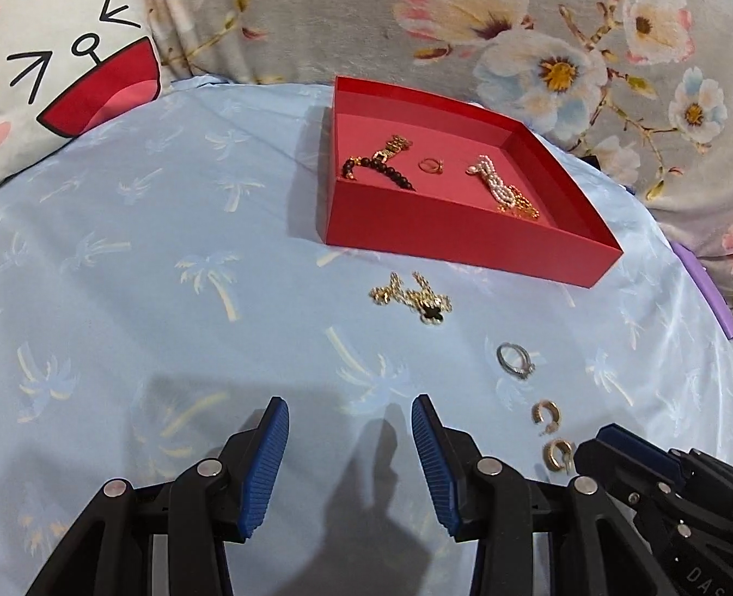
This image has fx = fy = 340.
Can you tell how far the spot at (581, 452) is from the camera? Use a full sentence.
The camera is separated from the spot at (581, 452) by 117 mm.
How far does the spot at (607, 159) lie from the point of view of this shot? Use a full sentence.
Along the camera's viewing axis, the spot at (607, 159) is 469 mm out.
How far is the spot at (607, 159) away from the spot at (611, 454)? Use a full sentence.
The distance of the spot at (607, 159) from the spot at (611, 454) is about 603 mm.
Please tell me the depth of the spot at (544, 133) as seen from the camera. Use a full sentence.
Judging by eye, the spot at (544, 133) is 466 mm from the camera.
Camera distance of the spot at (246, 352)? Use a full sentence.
The depth of the spot at (246, 352) is 142 mm.
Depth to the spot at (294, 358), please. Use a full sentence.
The distance between the lens and the spot at (294, 358) is 147 mm.
